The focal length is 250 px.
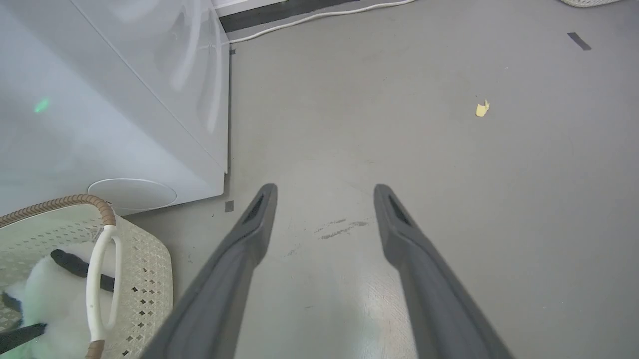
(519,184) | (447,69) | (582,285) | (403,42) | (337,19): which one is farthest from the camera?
(337,19)

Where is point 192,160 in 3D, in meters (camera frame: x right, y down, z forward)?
(-0.173, -0.020, 0.335)

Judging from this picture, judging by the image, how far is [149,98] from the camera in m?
0.269

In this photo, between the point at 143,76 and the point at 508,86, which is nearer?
the point at 143,76

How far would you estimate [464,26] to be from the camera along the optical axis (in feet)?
1.902

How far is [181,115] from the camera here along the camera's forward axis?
0.329 m

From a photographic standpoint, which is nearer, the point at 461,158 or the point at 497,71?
the point at 461,158

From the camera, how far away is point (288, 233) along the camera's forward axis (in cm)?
39.9

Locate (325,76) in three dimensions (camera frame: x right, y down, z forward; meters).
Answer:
(0.017, -0.227, 0.557)

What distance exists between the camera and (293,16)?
667mm

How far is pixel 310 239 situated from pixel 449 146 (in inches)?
11.78

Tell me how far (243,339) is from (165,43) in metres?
0.426

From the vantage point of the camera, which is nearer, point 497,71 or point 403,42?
point 497,71

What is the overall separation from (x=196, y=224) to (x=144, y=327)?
0.176 metres

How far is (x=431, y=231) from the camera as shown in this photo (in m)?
0.373

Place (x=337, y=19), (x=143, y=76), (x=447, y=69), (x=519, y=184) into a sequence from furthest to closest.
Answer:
(x=337, y=19), (x=447, y=69), (x=519, y=184), (x=143, y=76)

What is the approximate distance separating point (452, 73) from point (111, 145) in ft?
1.985

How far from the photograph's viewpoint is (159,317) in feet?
1.022

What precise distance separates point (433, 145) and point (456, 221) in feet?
0.476

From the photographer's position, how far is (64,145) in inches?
9.85

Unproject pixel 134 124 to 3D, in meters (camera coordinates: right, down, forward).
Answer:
(-0.187, -0.052, 0.245)

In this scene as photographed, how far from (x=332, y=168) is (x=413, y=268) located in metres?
0.376

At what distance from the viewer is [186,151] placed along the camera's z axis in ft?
1.071
